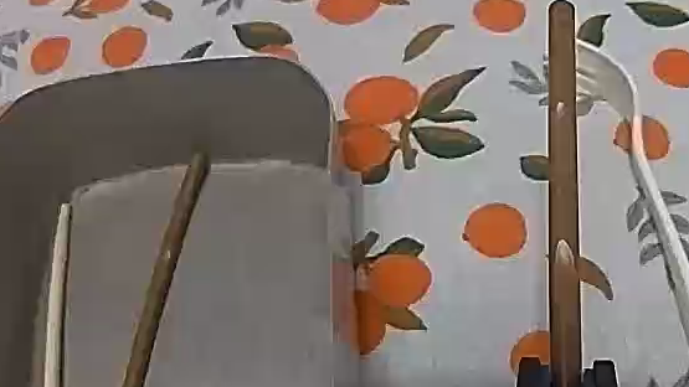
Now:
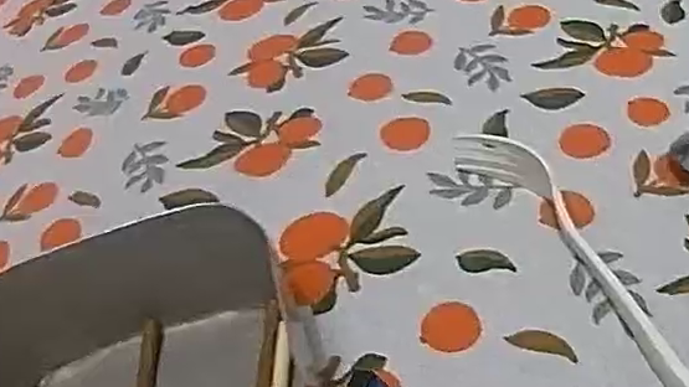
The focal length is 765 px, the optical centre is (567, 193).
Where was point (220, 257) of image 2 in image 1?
[279, 109]
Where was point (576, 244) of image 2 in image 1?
[643, 177]
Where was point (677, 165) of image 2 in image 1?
out of view
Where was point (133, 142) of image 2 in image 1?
out of view
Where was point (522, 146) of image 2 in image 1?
[612, 60]
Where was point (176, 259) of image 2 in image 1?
[236, 102]
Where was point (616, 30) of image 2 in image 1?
out of view
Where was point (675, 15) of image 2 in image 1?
out of view
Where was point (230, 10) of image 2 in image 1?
out of view
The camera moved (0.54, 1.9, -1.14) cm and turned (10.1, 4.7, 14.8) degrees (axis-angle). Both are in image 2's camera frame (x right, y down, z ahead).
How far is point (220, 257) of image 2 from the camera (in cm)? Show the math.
Same point in image 1: (279, 109)
Lens distortion: too large to triangulate
Depth by eye ≈ 23.7 cm
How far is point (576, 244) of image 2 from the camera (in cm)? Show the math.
Same point in image 1: (643, 177)
Lens distortion: small
With the camera's turn undone = (643, 177) rotated by (-10.1, -4.7, -14.8) degrees = (592, 300)
Shift in y = 300 - 244 = 56 px
Pixels from centre = 300 - 193 = 107 px
Depth = (focal length × move down - pixels from centre × move ahead) / shift = (765 × 1.9 - 107 × (-1.14)) / 56 = (1453.5 - (-121.98)) / 56 = 1575.48 / 56 = 28.1 cm
